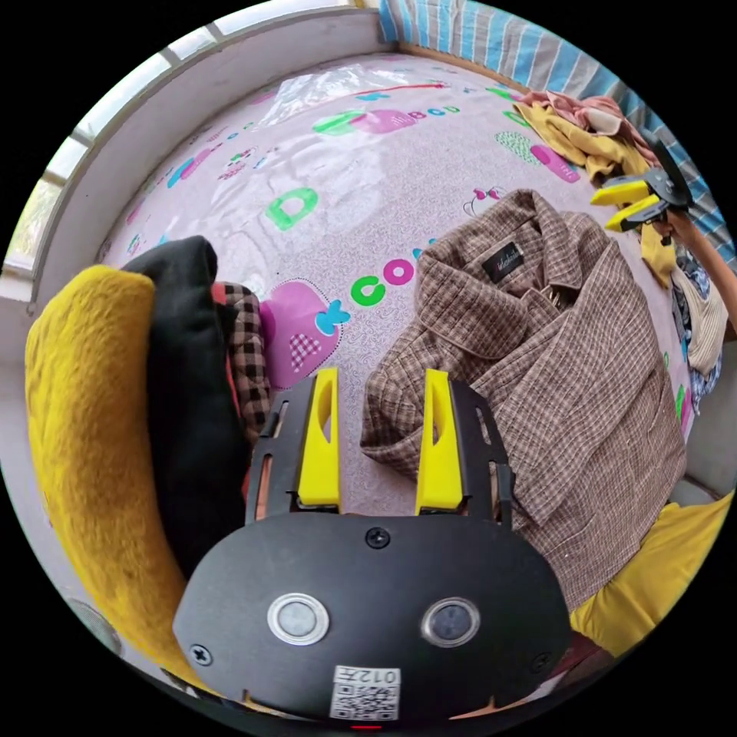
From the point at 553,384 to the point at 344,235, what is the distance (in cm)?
30.4

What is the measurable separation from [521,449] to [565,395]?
0.269 feet

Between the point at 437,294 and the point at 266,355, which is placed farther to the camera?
the point at 266,355

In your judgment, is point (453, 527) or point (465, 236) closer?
point (453, 527)

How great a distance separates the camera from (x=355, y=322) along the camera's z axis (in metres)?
0.237

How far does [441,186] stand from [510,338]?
23.6 centimetres

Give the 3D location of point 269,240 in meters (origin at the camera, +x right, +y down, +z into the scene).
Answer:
(-0.148, -0.192, 0.252)

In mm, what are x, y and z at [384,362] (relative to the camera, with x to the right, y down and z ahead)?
(10, -12, 206)

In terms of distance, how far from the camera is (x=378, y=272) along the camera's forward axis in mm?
236

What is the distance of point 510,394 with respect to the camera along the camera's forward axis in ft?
0.639

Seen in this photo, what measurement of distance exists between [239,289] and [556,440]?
39.2 cm

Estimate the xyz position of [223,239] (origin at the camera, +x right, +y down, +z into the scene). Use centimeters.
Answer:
(-25.0, -22.5, 26.2)

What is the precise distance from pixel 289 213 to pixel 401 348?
262 millimetres

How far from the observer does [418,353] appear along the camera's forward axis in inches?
7.93

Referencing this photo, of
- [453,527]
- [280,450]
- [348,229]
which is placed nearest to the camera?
[453,527]

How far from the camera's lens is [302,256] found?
9.67 inches

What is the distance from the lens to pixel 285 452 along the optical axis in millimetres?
74

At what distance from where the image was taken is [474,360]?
0.655ft

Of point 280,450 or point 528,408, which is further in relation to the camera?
point 528,408

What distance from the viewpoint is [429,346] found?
0.204 m

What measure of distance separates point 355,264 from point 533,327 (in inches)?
8.75

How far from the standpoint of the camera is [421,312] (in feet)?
0.632

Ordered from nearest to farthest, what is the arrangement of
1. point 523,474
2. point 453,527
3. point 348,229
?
point 453,527
point 523,474
point 348,229
